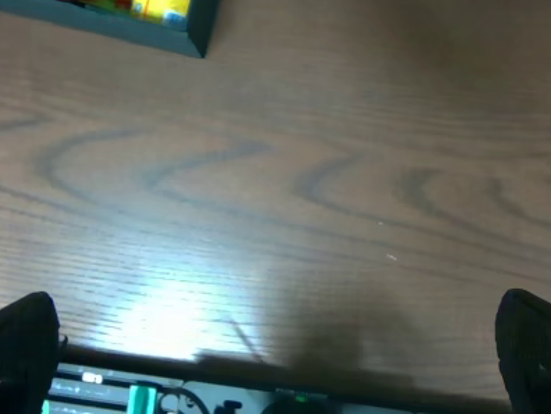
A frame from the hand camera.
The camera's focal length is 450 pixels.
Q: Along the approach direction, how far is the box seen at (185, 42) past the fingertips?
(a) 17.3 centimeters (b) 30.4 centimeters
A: (b) 30.4 centimeters
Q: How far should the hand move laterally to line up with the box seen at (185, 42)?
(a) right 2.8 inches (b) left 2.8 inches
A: (b) left 2.8 inches
